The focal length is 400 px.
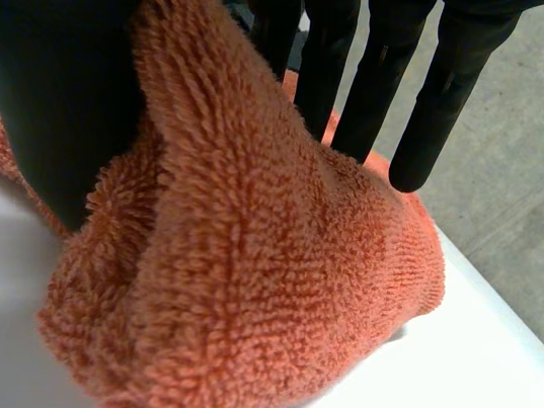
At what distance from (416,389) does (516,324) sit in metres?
0.396

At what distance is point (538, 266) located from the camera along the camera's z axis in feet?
1.870

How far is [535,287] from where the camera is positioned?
56.8cm

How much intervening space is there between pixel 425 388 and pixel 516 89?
1.933 feet

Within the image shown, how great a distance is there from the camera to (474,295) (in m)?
0.452

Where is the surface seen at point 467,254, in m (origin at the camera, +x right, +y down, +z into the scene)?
(0.310, 0.081, 0.631)

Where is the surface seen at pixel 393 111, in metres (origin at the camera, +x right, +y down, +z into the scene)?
(0.228, -0.172, 0.753)

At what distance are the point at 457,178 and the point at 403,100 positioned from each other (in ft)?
0.598

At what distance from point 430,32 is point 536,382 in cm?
60.5

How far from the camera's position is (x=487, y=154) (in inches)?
25.14

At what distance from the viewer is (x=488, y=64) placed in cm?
66.1

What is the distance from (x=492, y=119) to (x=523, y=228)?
7.07 inches

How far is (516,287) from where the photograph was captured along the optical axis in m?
0.582

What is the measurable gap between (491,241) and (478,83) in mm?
263

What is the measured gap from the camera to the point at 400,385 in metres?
0.190

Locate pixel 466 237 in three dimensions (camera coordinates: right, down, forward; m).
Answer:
(0.311, 0.054, 0.637)

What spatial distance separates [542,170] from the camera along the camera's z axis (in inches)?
23.16

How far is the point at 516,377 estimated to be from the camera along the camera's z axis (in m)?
0.324
